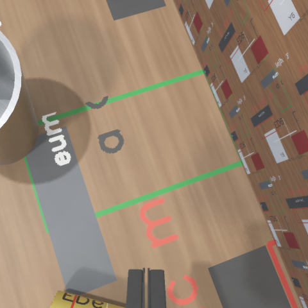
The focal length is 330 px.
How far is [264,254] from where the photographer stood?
0.763ft

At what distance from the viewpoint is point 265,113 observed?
28.04 inches

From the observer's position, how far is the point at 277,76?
63.0cm

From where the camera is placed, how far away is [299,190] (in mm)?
685

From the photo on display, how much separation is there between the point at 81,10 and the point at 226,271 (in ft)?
0.71

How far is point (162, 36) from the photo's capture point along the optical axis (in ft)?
0.84

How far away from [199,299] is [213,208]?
2.37 inches

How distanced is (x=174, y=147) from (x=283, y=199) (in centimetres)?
59.7

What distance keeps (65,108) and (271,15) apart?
19.17 inches

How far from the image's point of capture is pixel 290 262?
824 mm

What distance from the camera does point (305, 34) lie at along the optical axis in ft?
1.73

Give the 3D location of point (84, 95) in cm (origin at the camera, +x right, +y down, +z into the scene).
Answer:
(-5.1, -4.2, 24.1)

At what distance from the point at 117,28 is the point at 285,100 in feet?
1.52

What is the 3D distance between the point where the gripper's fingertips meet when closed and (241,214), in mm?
141

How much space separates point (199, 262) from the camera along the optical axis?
226 millimetres

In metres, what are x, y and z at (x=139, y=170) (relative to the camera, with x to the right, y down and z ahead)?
(-0.010, 0.011, 0.234)

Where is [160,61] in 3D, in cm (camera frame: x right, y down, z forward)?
(0.5, -7.0, 25.3)

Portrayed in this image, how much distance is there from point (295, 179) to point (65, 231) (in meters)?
0.58

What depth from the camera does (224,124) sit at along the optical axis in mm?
248
